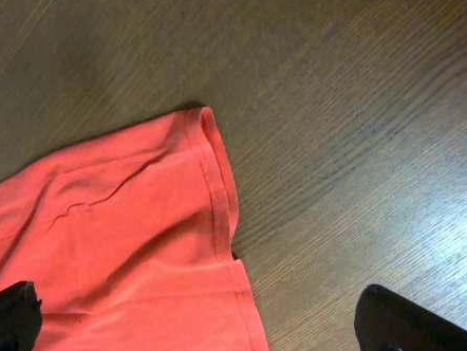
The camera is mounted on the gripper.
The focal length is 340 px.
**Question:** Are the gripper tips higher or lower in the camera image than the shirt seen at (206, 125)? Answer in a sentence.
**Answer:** The gripper tips are lower in the camera image.

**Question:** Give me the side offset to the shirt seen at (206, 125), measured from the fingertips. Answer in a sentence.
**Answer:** The arm's lateral step to align the jaws with the shirt seen at (206, 125) is 0.006 m right.

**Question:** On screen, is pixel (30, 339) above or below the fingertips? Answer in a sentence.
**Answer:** Pixel (30, 339) appears below the fingertips in the picture.

